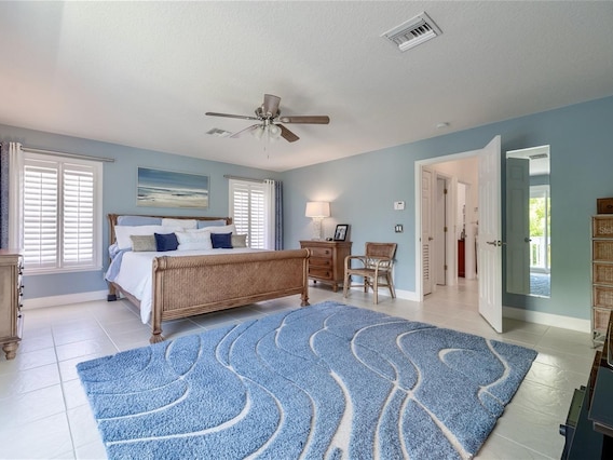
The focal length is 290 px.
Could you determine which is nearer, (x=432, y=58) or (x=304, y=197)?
(x=432, y=58)

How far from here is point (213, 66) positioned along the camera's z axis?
2.34m

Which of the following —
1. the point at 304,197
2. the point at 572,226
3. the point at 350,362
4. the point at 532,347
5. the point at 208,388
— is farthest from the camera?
the point at 304,197

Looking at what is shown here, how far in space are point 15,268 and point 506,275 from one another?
5.18 m

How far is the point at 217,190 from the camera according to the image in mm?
5605

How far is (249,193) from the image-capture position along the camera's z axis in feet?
20.1

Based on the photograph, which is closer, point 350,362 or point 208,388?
point 208,388

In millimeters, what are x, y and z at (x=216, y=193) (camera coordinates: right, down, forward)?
(-1769, -707, 5585)

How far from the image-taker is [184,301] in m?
2.90

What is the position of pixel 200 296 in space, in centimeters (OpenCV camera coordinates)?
(-113, 70, 303)

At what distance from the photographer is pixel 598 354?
121 centimetres

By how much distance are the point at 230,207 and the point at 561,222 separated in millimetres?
4995

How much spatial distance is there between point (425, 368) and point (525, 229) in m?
2.56

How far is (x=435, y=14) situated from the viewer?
1.84 m

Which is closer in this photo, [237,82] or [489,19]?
[489,19]

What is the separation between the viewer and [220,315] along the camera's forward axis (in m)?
3.57

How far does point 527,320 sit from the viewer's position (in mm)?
3608

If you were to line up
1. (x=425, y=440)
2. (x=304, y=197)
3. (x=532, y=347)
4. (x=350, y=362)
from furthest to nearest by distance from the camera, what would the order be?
(x=304, y=197)
(x=532, y=347)
(x=350, y=362)
(x=425, y=440)

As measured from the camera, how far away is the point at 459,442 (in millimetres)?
1464

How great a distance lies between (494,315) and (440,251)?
8.68 ft

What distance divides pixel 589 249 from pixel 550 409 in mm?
2200

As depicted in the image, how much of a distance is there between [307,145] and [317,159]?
1.03 metres

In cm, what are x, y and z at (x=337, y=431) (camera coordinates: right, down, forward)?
(15, 103, 149)
